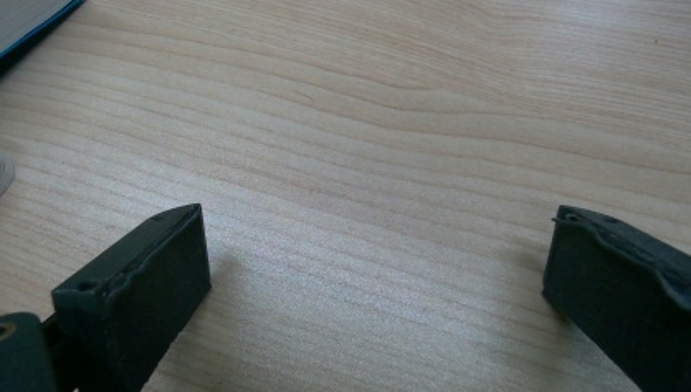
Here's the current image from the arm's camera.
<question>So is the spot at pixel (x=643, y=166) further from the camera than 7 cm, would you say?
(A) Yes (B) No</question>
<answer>A</answer>
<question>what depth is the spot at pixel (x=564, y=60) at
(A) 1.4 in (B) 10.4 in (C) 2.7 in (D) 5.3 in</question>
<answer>D</answer>
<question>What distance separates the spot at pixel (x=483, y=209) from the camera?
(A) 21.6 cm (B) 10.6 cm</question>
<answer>B</answer>
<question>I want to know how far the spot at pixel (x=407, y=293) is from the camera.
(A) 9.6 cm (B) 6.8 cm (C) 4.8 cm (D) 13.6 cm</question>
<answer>A</answer>
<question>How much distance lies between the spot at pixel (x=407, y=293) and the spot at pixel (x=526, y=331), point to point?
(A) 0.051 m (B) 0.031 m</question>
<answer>B</answer>
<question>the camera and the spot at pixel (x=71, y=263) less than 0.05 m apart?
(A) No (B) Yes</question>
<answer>A</answer>
